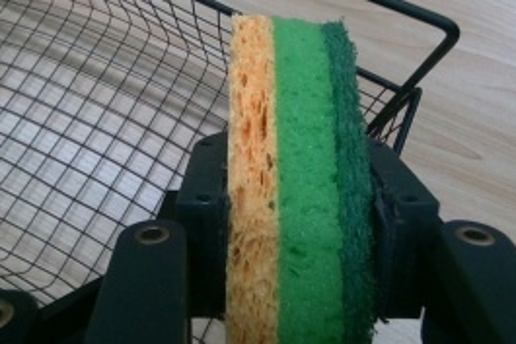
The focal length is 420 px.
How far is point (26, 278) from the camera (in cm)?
20.6
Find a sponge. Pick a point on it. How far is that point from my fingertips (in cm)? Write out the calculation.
Where the fingertips would meet: at (284, 164), depth: about 11.2 cm
Sponge: at (300, 276), depth: about 7.2 cm
Forward = object depth - fingertip depth = 7.2 - 11.2 = -4.0 cm
Right of the fingertips: about 0.0 cm
Down from the fingertips: about 1.7 cm
Distance = sqrt(forward^2 + right^2 + down^2) = sqrt((-4.0)^2 + 0.0^2 + 1.7^2) = 4.3 cm
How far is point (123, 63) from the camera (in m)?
0.25
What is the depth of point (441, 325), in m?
0.07
